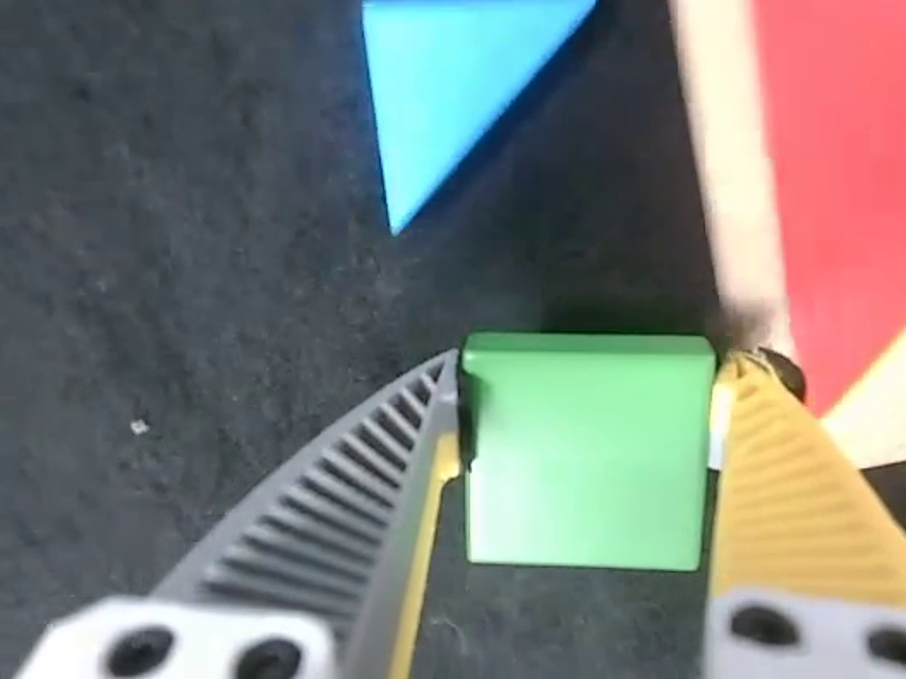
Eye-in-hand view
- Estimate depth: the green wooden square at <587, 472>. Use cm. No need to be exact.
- 13 centimetres or so.
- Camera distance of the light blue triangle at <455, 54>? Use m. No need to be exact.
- It's 0.12 metres away.
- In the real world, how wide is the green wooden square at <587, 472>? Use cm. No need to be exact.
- It measures about 4 centimetres.
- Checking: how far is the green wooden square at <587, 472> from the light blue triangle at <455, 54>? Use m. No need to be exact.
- My estimate is 0.07 metres.
